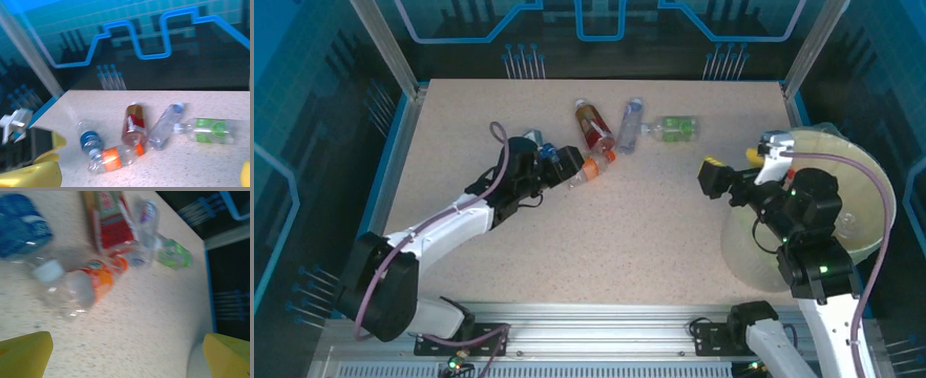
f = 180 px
Along the line the hand is pointing, how far ahead of the fingertips does the green-label bottle seen at <214, 129> lie? 31.6cm
Which direction, left or right, aligns the end effector with the slim blue-cap bottle seen at <164, 126>? right
What is the distance that the fingertips are from the red-label bottle seen at <134, 123>? 43.8cm
right of the claw: the green-label bottle seen at <214, 129>? Yes or no? yes
